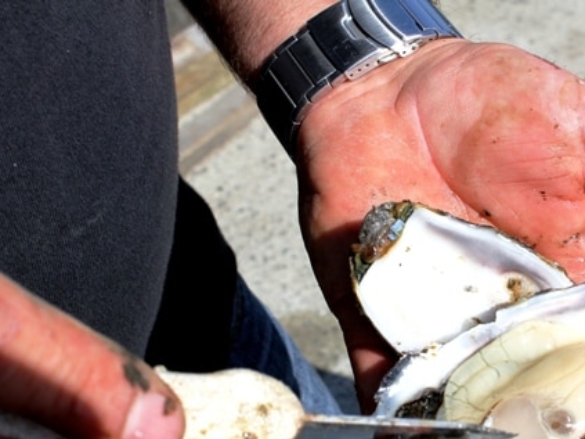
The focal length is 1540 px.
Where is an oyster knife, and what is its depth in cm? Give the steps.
Pixel: (392, 431)
Endpoints: (300, 431), (511, 434)
Size in the image = sqrt((511 - 300)**2 + (434 - 431)**2) = 211 px
Actual size ~ 6.8 cm
Depth = focal length * actual size / size in the image = 1540 * 6.8 / 211 = 49.6 cm
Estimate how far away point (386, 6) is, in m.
0.678
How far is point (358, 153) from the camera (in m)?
0.640
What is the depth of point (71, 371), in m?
0.399
